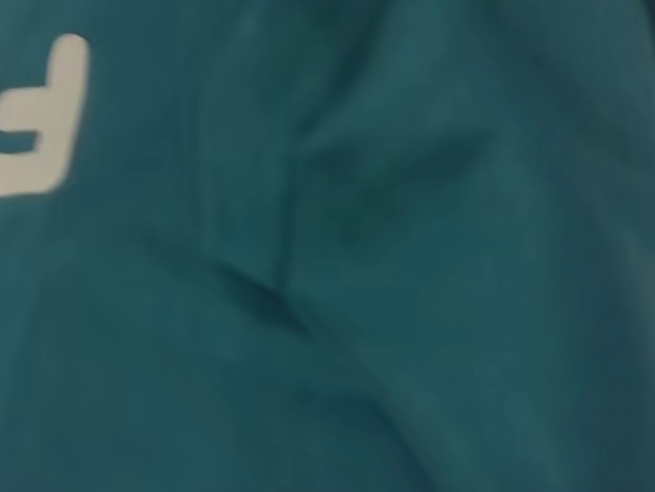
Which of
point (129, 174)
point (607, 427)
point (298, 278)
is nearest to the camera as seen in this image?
point (607, 427)

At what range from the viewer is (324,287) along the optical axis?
23.2 centimetres

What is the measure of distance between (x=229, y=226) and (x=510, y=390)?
83mm

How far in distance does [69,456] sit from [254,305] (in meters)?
0.061

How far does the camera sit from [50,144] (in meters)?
0.281

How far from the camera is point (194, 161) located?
262 millimetres

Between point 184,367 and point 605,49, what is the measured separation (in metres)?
0.121

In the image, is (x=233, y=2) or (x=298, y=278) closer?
(x=298, y=278)

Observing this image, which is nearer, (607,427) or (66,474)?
(607,427)

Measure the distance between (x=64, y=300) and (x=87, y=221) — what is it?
0.022 m

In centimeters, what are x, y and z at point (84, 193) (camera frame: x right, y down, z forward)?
(-6.6, -1.4, 27.3)

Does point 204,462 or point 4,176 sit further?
point 4,176

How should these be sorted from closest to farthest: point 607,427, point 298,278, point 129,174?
point 607,427
point 298,278
point 129,174

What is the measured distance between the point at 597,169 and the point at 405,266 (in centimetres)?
4.4

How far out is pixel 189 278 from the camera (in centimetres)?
25.3

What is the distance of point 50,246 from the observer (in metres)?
0.272

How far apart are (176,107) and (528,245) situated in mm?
107

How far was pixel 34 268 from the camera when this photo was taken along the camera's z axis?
0.893ft

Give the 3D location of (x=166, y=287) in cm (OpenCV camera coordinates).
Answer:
(-4.1, 1.0, 25.5)

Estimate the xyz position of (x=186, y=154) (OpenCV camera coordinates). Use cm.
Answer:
(-3.7, -2.4, 26.4)

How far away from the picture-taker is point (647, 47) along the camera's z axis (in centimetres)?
22.1

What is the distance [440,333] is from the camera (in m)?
0.215

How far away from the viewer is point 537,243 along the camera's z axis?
0.687ft
